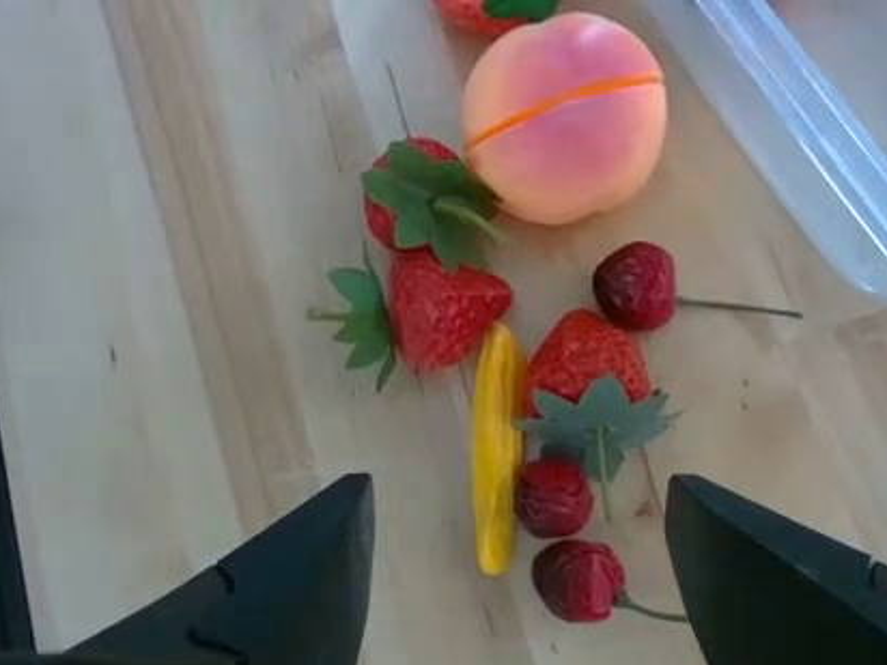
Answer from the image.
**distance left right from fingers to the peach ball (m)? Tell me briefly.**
Something like 0.011 m right.

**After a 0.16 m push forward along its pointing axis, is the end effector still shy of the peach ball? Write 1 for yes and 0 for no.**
0

